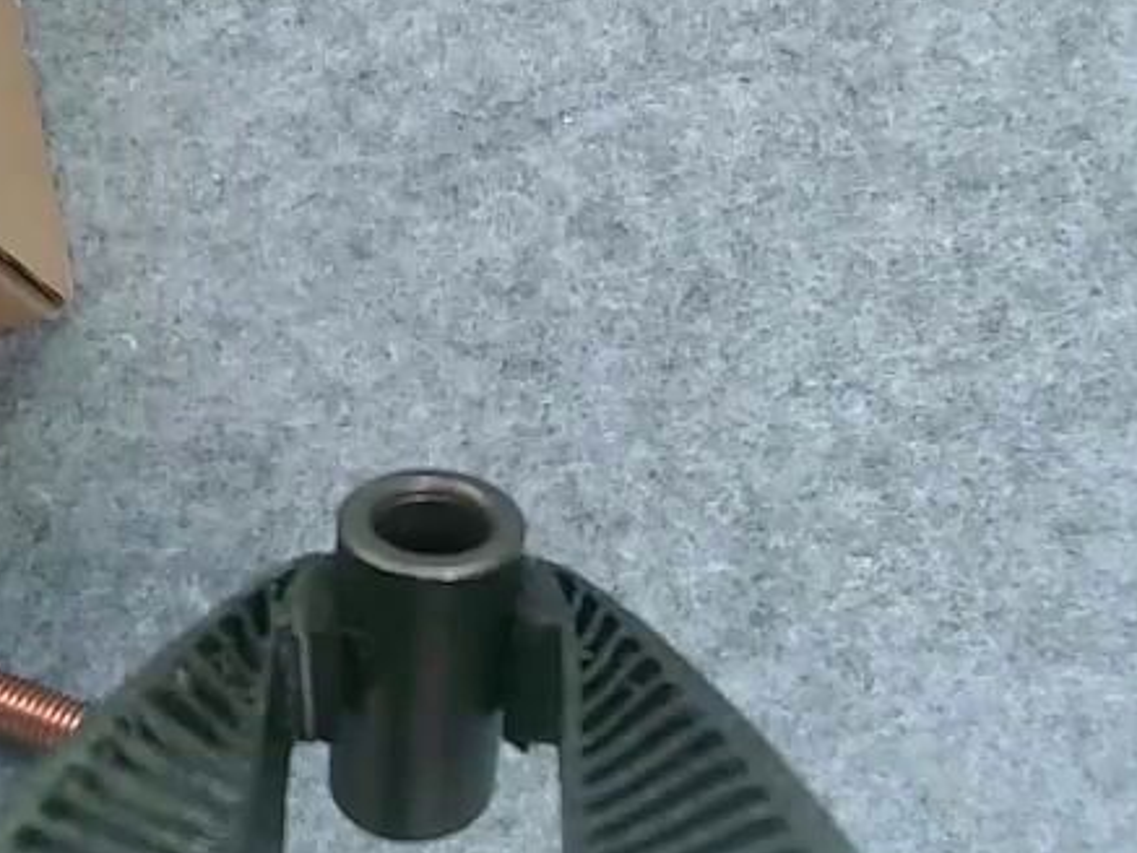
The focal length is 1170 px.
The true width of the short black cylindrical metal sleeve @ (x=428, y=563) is 0.016 m.
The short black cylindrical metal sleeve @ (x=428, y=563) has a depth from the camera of 0.116 m.
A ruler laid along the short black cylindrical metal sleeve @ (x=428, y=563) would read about 0.040 m.
